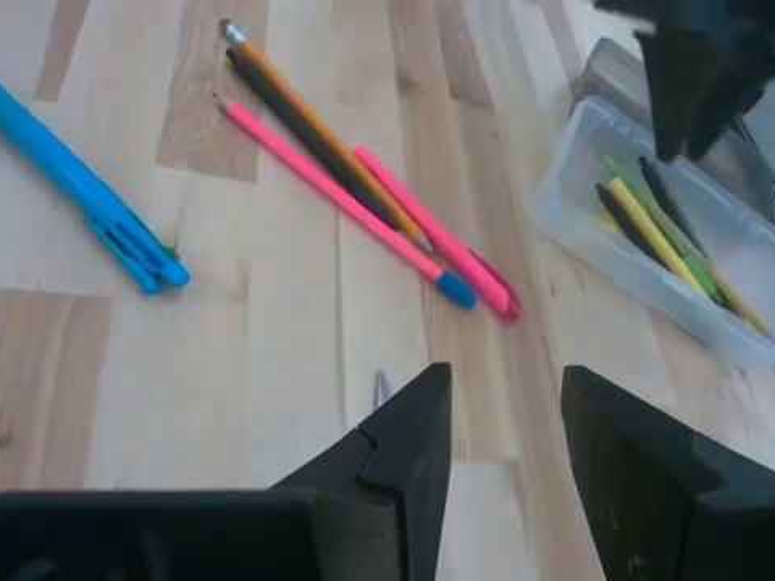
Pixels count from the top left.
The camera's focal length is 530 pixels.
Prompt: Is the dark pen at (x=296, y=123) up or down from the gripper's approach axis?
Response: Up

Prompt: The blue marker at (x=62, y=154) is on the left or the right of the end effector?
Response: Left

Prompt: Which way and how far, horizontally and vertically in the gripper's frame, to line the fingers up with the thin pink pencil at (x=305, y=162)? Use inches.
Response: 3.8 inches to the left, then 0.9 inches up

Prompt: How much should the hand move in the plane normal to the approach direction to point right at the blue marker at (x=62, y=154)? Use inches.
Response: 7.1 inches to the left, then 1.4 inches up

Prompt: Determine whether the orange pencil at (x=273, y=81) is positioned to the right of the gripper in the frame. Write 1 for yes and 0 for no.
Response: 0

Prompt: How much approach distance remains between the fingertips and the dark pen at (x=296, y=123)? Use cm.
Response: 21.8 centimeters

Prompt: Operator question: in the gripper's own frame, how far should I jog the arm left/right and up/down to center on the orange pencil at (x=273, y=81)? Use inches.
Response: 4.8 inches to the left, then 2.6 inches up

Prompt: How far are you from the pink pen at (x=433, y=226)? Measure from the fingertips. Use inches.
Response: 8.1 inches

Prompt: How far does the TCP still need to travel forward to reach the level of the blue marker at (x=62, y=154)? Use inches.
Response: 5.2 inches

